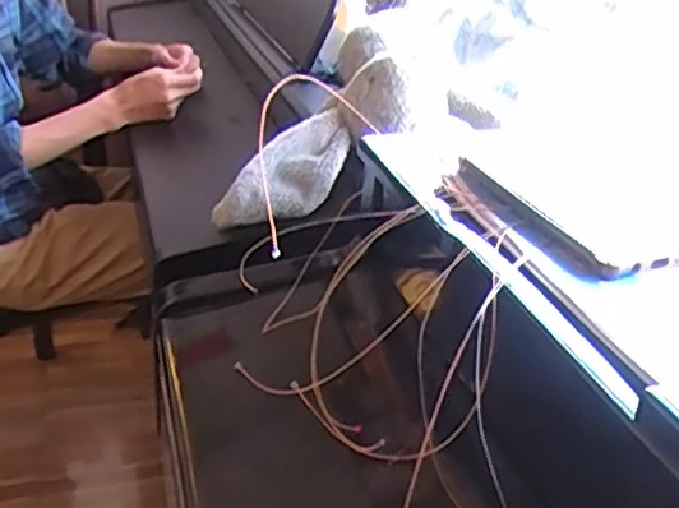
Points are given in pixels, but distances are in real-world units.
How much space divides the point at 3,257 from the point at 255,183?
623mm

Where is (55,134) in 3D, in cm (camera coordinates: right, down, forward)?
(-43.3, -18.2, 116.2)

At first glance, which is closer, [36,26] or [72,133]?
[72,133]

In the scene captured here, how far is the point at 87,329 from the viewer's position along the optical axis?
6.744 feet

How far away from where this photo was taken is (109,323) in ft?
6.676

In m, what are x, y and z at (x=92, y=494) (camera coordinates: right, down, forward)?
(-0.487, 0.474, 1.504)

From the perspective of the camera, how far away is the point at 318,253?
0.656 m

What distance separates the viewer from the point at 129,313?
2.068 meters

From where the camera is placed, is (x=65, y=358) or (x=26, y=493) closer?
(x=26, y=493)

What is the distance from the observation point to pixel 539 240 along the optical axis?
1.529 feet

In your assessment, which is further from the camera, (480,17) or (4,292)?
(480,17)

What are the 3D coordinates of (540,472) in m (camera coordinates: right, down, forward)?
(0.109, 0.119, 0.413)

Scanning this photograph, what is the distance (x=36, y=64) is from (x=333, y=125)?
1142mm

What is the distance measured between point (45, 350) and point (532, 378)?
5.679ft

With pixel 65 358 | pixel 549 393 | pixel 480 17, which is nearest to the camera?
pixel 549 393

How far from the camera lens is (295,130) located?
800mm

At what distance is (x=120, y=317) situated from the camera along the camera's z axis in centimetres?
206.4

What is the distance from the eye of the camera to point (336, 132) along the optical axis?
794mm

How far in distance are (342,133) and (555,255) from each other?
38.8cm

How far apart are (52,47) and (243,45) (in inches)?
23.29

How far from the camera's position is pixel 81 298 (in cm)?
128.9

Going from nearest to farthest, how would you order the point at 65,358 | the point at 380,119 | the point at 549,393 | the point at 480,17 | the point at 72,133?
1. the point at 549,393
2. the point at 380,119
3. the point at 72,133
4. the point at 65,358
5. the point at 480,17

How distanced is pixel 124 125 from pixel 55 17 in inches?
17.62
